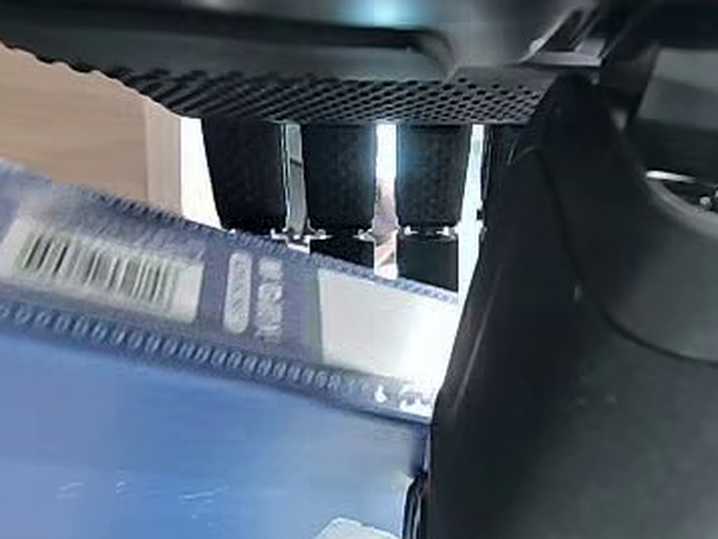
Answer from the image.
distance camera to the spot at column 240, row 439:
109mm
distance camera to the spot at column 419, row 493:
97mm
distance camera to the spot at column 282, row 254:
113mm
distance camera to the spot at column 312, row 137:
130mm
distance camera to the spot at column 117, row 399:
103mm
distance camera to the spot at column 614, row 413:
60mm
